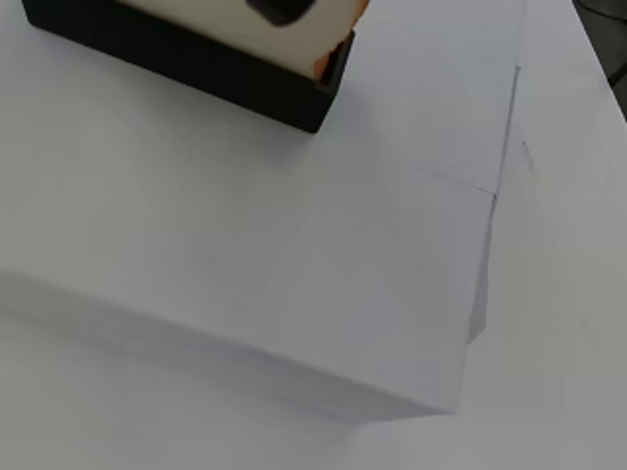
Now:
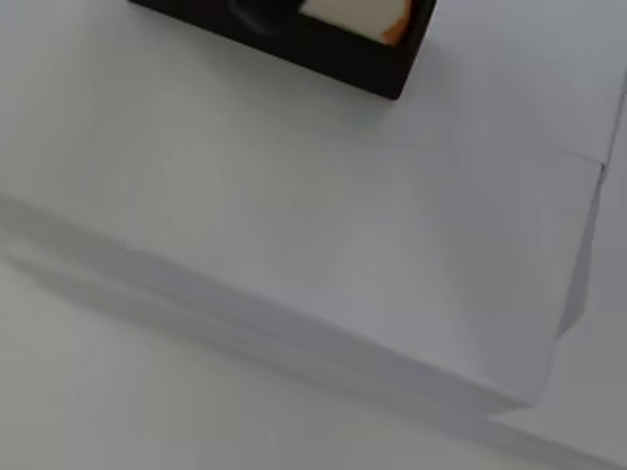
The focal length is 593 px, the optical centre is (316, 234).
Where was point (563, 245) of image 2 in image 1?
[321, 216]
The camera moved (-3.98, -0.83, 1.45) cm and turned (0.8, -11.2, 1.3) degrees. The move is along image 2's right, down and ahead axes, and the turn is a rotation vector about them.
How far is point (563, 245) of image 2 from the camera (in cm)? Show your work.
Match in image 1: (321, 216)
Lens distortion: small
Without the rotation = (321, 216) rotated by (-0.8, 11.2, -1.3) degrees = (438, 223)
Parallax in x = 438 - 563 = -125 px
Pixels from centre = 438 - 316 = 122 px
Depth = (focal length * move right - pixels from centre * move ahead) / parallax = (593 * (-3.98) - 122 * 1.45) / (-125) = (-2360.14 - 176.9) / (-125) = -2537.04 / (-125) = 20.3 cm
